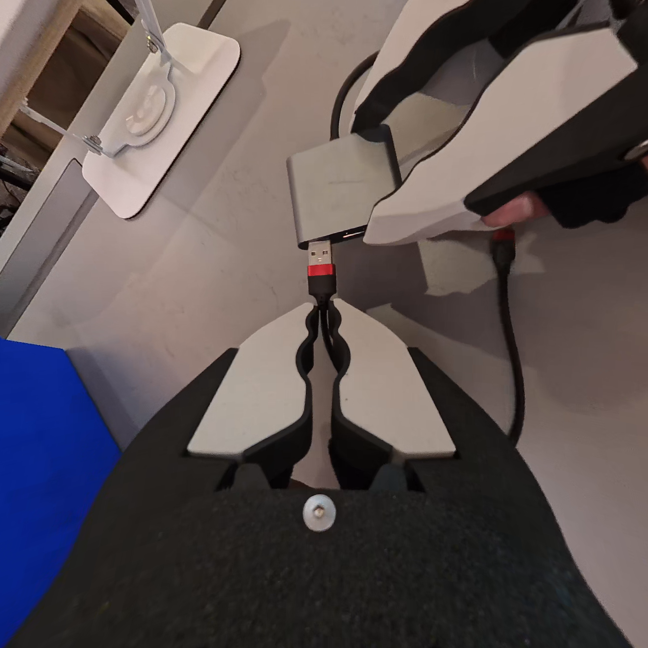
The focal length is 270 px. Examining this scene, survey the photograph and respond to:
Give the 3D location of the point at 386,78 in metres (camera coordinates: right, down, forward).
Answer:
(0.026, -0.103, 0.115)

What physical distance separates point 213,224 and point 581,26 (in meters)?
0.252

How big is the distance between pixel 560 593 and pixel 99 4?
5.365ft

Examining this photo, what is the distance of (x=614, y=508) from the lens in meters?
0.122

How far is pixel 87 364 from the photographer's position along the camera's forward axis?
28.9 centimetres

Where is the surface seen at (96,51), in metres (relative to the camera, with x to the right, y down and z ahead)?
(-0.861, -1.028, 1.027)

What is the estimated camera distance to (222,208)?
9.98 inches

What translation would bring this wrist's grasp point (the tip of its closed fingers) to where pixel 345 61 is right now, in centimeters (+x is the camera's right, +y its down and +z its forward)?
(1.9, -21.2, 8.6)

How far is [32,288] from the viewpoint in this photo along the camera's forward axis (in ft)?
1.195

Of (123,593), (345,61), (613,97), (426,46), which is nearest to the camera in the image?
(123,593)

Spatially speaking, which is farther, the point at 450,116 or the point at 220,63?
the point at 220,63

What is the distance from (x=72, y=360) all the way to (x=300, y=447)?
0.354 meters

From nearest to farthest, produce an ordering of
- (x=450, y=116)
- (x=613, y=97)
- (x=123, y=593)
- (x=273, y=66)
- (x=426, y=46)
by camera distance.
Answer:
(x=123, y=593), (x=613, y=97), (x=426, y=46), (x=450, y=116), (x=273, y=66)

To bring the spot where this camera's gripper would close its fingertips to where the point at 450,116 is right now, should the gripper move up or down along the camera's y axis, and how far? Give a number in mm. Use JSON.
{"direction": "up", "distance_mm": 131}

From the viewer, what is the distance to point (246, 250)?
234mm

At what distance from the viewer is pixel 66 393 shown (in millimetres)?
258

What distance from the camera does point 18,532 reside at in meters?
0.153

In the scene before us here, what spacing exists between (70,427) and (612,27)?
14.22 inches

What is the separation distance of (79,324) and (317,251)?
1.053 ft

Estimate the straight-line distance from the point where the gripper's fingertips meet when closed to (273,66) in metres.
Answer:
0.270

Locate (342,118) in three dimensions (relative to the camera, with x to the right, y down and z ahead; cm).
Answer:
(1.5, -16.7, 22.0)

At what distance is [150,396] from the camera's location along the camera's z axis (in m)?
0.245

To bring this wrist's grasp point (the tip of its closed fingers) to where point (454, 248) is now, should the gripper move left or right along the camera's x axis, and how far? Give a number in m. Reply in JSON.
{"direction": "right", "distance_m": 0.082}

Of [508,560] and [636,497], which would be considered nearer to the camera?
[508,560]

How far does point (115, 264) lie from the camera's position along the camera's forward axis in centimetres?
30.2

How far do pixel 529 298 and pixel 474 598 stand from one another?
0.499ft

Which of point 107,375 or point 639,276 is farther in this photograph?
point 107,375
